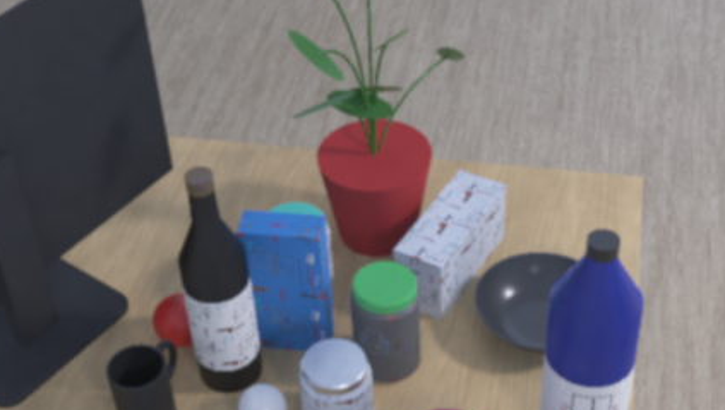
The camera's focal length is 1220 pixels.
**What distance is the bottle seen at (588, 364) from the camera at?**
around 1.19 m

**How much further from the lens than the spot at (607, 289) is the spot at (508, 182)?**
around 0.54 m

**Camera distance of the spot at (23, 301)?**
around 1.44 m

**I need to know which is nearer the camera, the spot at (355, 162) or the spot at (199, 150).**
the spot at (355, 162)

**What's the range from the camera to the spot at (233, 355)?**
around 1.38 m

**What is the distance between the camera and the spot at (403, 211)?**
around 1.53 m

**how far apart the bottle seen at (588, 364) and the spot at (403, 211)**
around 0.41 m

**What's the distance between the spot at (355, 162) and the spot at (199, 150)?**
around 0.34 m

